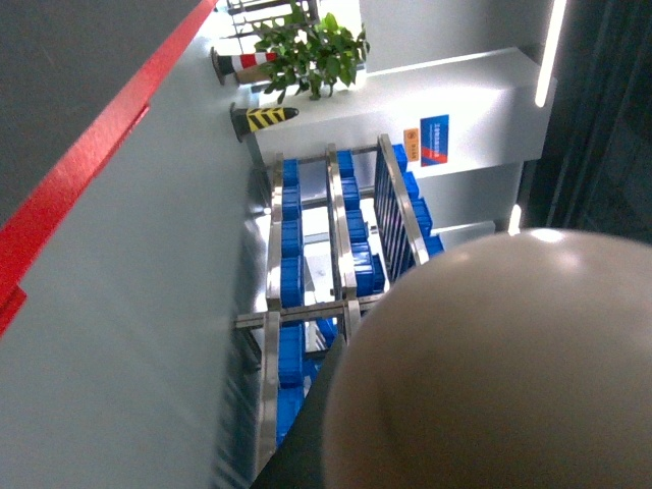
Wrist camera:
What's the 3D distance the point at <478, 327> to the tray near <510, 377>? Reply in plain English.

Roughly 1.1 centimetres in a straight line.

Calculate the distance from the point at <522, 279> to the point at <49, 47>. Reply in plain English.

Straight line: 37.0 centimetres.

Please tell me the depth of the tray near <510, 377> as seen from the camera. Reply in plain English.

Its depth is about 7.1 centimetres.

